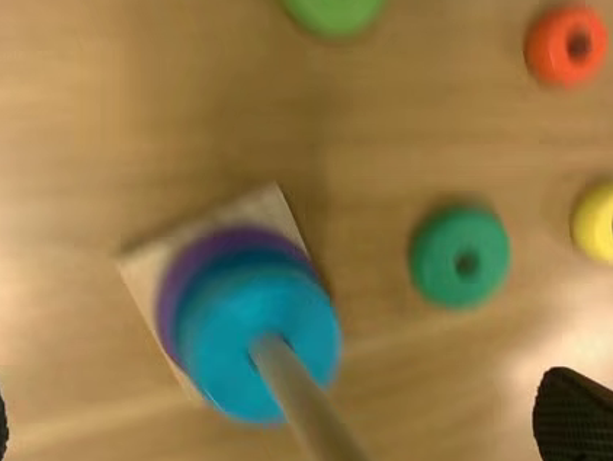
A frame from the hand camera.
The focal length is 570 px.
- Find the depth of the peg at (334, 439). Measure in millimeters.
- 157mm.
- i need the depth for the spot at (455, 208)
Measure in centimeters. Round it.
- 31cm.
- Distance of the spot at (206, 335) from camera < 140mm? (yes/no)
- No.
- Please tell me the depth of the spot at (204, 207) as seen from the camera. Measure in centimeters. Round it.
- 28cm.
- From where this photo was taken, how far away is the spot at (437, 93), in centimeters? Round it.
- 31cm.
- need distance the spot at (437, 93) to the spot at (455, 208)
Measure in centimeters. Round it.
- 6cm.
